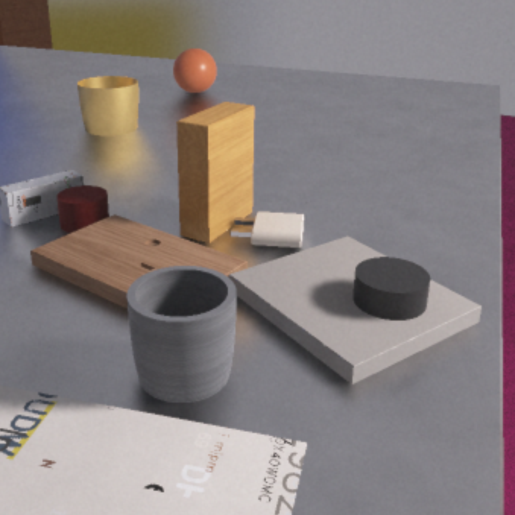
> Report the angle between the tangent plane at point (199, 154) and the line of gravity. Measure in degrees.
0
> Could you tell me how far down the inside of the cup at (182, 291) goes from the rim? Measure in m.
0.048
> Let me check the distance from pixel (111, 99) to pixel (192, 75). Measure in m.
0.220
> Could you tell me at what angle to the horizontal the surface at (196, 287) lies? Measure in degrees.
89
